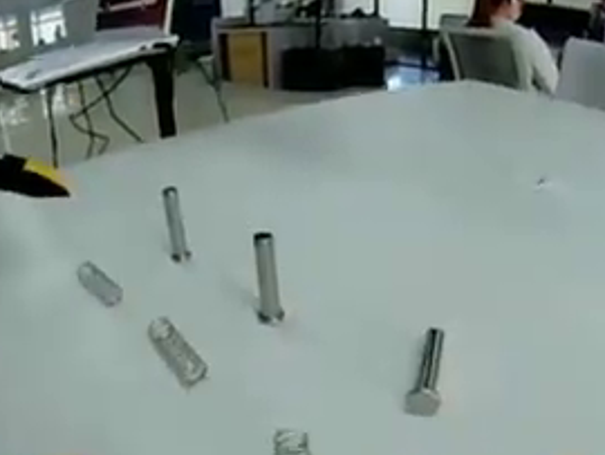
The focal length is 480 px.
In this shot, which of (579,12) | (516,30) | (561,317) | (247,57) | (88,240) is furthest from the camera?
(247,57)

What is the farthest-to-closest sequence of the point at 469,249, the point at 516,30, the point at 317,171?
1. the point at 516,30
2. the point at 317,171
3. the point at 469,249

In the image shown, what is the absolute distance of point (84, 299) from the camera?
0.316 meters

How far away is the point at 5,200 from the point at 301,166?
15.08 inches

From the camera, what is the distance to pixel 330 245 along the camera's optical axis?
0.367 m

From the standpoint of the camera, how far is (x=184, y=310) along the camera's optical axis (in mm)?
298

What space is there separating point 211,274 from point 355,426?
0.171 m

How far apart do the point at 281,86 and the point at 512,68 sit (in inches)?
127.60

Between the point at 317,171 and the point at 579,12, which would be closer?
the point at 317,171

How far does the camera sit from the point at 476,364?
236mm

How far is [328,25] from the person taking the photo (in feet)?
15.169

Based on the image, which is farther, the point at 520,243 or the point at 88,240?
the point at 88,240

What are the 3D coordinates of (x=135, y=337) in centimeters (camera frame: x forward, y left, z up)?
(27.5, 10.3, -6.6)

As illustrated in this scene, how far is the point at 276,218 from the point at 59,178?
0.196 m

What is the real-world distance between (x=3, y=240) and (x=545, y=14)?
4545mm

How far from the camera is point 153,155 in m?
0.626

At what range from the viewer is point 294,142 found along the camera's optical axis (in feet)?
2.082

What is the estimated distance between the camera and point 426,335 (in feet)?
0.838

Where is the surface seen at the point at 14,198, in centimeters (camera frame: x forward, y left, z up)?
(53.3, 37.0, 4.4)

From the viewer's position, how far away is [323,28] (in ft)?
15.168

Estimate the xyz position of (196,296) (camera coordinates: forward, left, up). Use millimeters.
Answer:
(311, 71, -46)

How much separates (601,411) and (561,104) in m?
0.901

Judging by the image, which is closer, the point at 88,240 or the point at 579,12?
the point at 88,240
